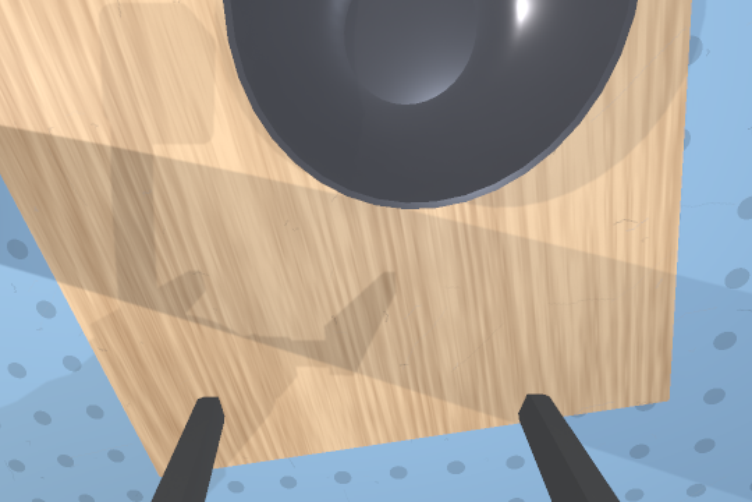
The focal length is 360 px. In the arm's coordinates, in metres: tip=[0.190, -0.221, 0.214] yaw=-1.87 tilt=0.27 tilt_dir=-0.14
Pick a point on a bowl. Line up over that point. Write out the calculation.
Bowl: pixel (424, 87)
Spot straight below the gripper: (363, 268)
Gap right in the image ≈ 0.030 m
Gap up in the image ≈ 0.100 m
Image right, in the arm's axes = (cos(yaw), sin(yaw)) = (cos(-1.87), sin(-1.87)) = (-0.295, -0.956)
Image up, in the arm's axes = (-sin(yaw), cos(yaw)) = (0.956, -0.295)
Move = gap right * image right + gap up * image up = 0.030 * (-0.295, -0.956) + 0.100 * (0.956, -0.295) = (0.087, -0.058) m
Goal = tip + move = (0.190, -0.221) + (0.087, -0.058) = (0.277, -0.279) m
Length of the move = sqrt(0.087^2 + (-0.058)^2) = 0.105 m
Lined up before moving (within 0.02 m)? 0.105 >= 0.02, so no
